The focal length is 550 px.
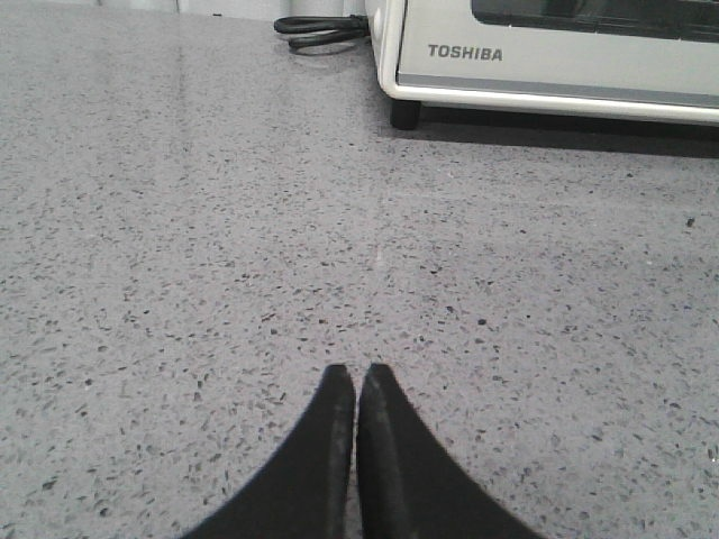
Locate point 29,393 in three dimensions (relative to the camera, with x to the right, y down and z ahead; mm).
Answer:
(-100, 44, 169)

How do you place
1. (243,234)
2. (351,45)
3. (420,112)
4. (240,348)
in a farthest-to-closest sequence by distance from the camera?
(351,45) > (420,112) > (243,234) > (240,348)

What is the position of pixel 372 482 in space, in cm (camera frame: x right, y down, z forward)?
(0.2, 3.7, 8.7)

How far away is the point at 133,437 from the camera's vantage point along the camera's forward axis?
0.158 meters

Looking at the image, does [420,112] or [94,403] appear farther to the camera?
[420,112]

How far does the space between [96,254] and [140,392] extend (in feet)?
0.262

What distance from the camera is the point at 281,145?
319 millimetres

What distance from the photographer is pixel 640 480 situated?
15.4 centimetres

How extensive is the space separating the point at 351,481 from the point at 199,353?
111 mm

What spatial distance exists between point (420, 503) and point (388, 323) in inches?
5.24

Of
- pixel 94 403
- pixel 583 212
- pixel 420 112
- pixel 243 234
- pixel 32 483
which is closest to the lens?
pixel 32 483

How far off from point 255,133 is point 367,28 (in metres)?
0.227

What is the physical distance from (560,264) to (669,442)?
8.5 cm

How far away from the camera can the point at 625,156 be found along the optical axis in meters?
0.318

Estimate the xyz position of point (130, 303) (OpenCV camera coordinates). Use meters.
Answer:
(-0.083, 0.020, 0.202)

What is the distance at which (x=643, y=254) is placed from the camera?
240 millimetres

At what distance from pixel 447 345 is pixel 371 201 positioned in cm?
9.9

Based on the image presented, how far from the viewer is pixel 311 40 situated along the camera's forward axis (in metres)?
0.478

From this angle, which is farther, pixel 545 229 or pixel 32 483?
pixel 545 229

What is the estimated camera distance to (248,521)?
0.062 meters

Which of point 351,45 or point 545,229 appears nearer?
point 545,229

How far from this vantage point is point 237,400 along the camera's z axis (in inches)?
6.68

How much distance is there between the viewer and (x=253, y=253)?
0.231m
